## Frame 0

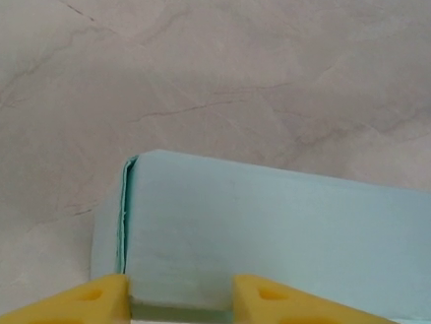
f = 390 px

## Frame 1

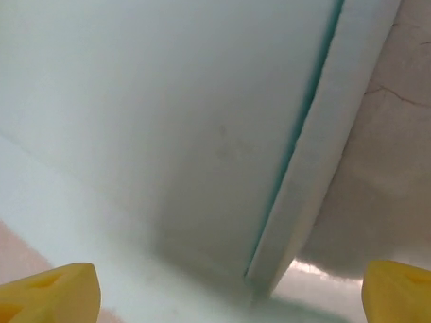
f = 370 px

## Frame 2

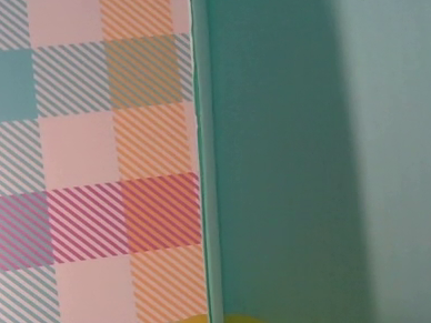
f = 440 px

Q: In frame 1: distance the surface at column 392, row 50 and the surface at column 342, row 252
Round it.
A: 6 cm
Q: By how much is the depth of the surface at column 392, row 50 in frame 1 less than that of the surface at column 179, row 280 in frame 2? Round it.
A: 42 cm
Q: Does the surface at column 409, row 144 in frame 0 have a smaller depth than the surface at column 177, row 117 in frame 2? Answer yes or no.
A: Yes
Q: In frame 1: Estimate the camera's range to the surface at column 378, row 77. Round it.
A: 10 cm
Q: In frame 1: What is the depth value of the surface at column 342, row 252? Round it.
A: 12 cm
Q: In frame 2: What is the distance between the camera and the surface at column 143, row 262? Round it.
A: 52 cm
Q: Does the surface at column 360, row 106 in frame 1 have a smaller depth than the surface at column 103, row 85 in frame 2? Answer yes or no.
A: Yes
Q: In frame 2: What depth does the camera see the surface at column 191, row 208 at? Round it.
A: 53 cm
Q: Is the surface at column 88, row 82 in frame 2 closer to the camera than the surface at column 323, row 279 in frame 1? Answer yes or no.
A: No
